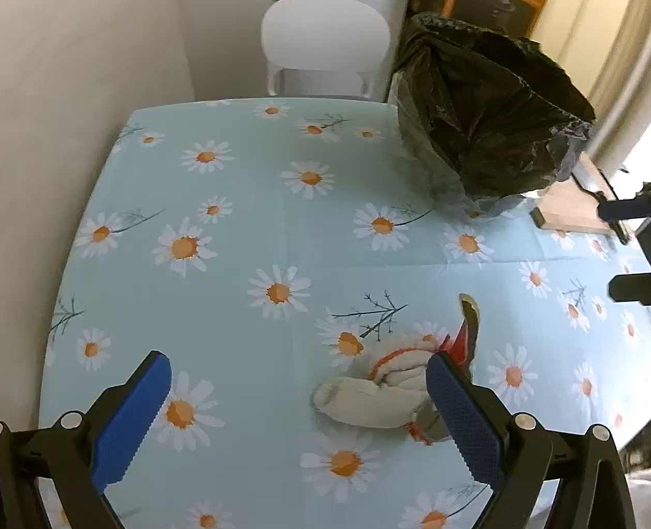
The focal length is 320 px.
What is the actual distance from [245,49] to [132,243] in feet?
3.98

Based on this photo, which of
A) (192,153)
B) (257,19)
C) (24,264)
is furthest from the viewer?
(257,19)

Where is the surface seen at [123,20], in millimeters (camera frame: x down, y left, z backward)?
(-442, 346, -353)

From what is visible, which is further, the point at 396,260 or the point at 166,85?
the point at 166,85

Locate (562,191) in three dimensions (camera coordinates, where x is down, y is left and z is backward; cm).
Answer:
(-12.3, -40.5, -41.8)

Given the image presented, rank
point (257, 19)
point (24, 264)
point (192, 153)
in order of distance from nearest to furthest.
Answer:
1. point (24, 264)
2. point (192, 153)
3. point (257, 19)

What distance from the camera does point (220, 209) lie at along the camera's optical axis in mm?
316

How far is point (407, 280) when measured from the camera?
302 mm

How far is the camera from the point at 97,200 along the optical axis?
30.2 cm

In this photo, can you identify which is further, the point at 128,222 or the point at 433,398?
the point at 128,222

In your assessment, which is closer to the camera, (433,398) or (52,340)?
(433,398)

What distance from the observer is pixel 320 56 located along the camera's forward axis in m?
0.88

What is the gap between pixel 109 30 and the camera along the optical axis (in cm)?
31.6

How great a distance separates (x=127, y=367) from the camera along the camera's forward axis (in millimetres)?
219

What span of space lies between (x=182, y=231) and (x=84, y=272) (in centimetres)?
11.5

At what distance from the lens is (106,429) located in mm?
58

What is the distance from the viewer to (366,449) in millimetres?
217

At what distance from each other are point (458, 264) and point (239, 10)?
1265 mm

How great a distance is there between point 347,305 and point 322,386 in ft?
0.25

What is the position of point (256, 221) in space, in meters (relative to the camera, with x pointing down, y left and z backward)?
(-0.043, 0.069, -0.313)

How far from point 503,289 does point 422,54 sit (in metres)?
0.25

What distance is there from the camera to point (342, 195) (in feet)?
1.14

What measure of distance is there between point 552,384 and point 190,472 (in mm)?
358
